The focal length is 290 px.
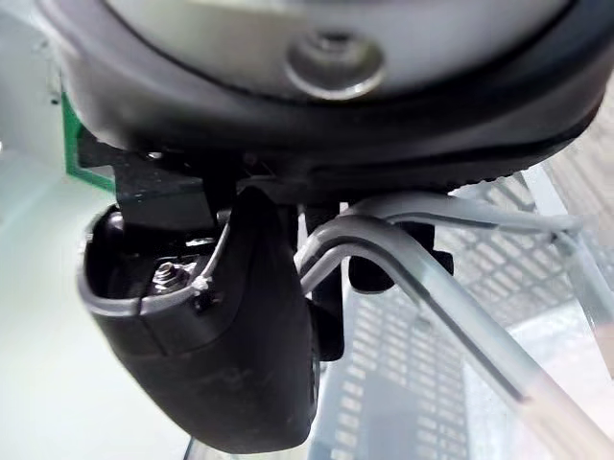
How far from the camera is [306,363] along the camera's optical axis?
7.9 centimetres

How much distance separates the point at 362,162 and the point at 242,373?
1.91 inches

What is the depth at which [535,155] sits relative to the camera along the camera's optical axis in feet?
0.206

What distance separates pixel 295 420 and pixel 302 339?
22 mm

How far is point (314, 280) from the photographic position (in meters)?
0.095

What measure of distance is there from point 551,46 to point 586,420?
0.326ft

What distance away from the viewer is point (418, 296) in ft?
0.275

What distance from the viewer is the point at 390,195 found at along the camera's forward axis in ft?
0.287

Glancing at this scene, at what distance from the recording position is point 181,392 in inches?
2.25

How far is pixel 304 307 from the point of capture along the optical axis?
3.06 inches

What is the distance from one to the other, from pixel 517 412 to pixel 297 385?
62mm

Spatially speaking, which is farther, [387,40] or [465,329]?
[465,329]

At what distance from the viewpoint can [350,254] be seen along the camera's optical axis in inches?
3.48

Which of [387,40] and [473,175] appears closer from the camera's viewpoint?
[387,40]

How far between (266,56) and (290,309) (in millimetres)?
51

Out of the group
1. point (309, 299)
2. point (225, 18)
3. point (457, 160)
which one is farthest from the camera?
point (309, 299)

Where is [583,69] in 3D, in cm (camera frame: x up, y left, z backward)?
(2.8, -4.5, -4.7)

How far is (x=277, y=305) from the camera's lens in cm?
6.4

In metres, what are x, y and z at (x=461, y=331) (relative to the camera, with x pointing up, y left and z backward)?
(-0.027, -0.042, -0.081)

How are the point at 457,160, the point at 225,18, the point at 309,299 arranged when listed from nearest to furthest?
the point at 225,18 < the point at 457,160 < the point at 309,299

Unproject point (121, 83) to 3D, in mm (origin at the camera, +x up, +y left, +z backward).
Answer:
(24, 30, -45)

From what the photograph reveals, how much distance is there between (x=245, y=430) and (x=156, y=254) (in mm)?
48

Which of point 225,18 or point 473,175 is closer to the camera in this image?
point 225,18
